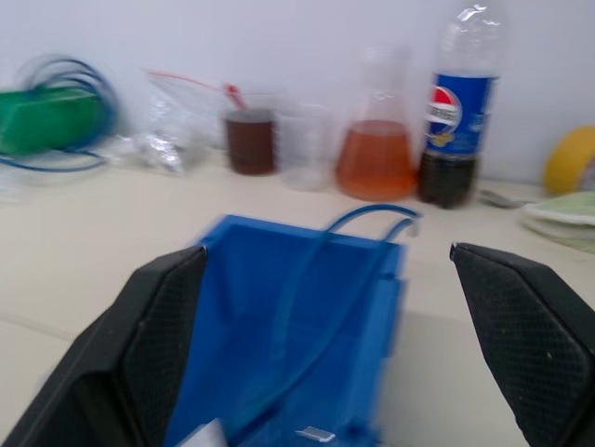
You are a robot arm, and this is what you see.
i need the depth for point (474, 150)
Give it in millimetres.
=> It's about 405 millimetres away.
Tell me which of point (589, 341) and point (402, 158) is more distant from the lens.
=> The more distant is point (402, 158).
How much distance separates the camera from point (381, 361)? Give it in millimetres.
=> Roughly 164 millimetres.
